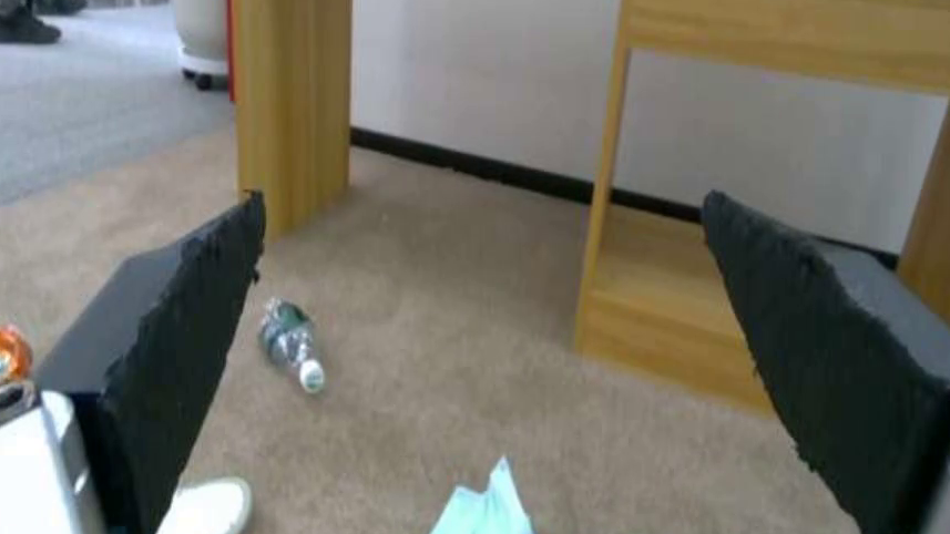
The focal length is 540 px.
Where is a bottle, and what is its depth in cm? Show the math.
Pixel: (285, 336)
Endpoints: (265, 352), (313, 340)
Size in the image = √((313 - 265)² + (352 - 340)²) = 49 px
Real size ≈ 7.6 cm
Depth = focal length · real size / size in the image = 540 · 7.6 / 49 = 83.8 cm
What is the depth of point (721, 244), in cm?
11.7
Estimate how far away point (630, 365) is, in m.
0.85
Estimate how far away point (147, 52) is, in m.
2.57
